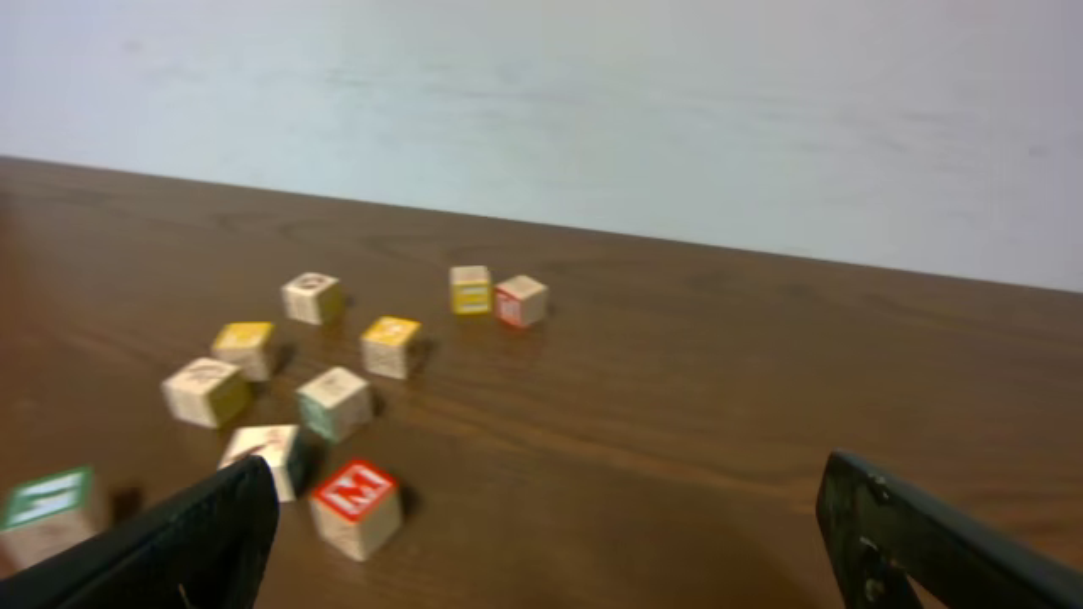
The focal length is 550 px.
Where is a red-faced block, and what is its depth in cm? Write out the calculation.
Pixel: (354, 504)
Endpoints: (326, 540), (390, 475)
Apparent span = √((390 - 326)² + (540 - 475)²) = 91 px
True span ≈ 4.5 cm
Depth = focal length × true span / apparent span = 550 × 4.5 / 91 = 27.2 cm
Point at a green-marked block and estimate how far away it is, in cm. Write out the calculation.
Pixel: (332, 403)
Endpoints: (317, 375), (352, 431)
Apparent span = √((352 - 317)² + (431 - 375)²) = 66 px
True span ≈ 4.0 cm
Depth = focal length × true span / apparent span = 550 × 4.0 / 66 = 33.3 cm
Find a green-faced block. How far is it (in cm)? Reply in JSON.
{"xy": [49, 504], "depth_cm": 25.4}
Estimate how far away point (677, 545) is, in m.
0.28
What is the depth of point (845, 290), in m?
0.52
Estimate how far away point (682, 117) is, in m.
0.53
